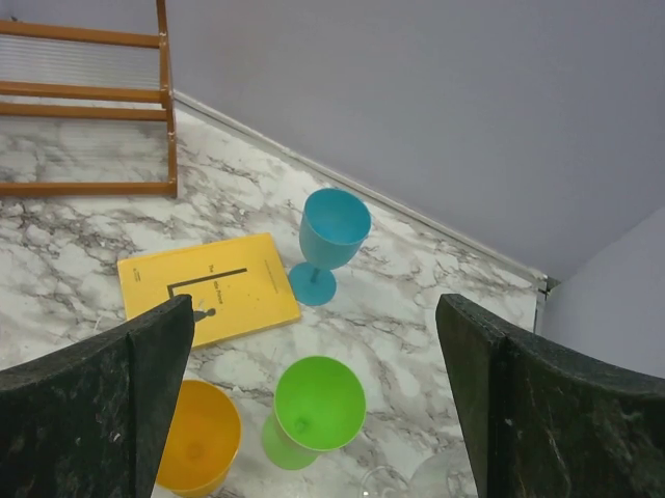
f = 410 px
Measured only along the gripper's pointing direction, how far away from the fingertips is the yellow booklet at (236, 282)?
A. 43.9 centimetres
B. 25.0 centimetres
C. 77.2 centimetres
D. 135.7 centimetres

B

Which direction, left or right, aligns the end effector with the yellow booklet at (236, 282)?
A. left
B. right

A

